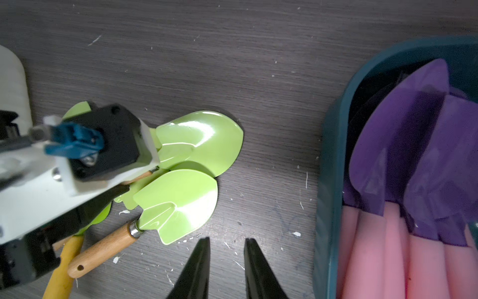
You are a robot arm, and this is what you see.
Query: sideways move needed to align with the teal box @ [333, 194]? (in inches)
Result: Right 2.8 in
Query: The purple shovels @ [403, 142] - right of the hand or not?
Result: Yes
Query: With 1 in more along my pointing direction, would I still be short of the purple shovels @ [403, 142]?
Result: Yes
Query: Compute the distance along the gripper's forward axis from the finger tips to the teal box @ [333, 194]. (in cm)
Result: 2.9 cm
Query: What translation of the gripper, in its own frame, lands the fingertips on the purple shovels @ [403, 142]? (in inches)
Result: Right 5.2 in, then up 1.4 in, then forward 2.2 in
